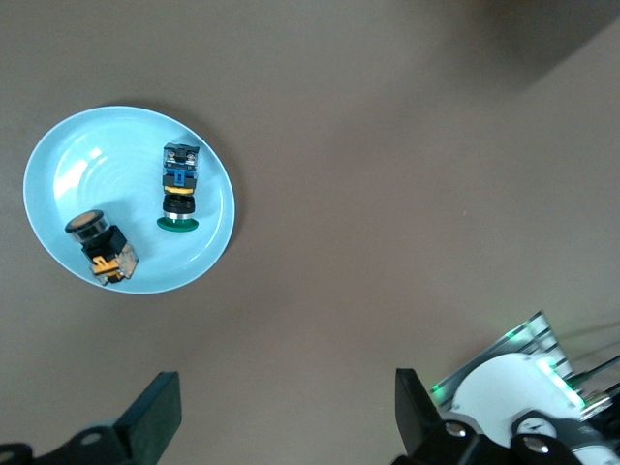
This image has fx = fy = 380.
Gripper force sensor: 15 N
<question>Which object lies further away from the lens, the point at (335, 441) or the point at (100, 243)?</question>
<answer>That's the point at (335, 441).</answer>
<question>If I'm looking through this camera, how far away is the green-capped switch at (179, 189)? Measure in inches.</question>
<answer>I'd say 13.1 inches.</answer>
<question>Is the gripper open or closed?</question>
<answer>Open</answer>
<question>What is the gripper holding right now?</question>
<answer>Nothing</answer>
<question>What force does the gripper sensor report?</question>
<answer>The gripper force sensor reads 15 N.</answer>
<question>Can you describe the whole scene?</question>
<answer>A round, light blue plate sits on a plain grey-brown surface with two small switch-like parts on it. Dark gripper fingers show along the bottom edge. At the lower right there is a white rounded device with green lights and cables.</answer>
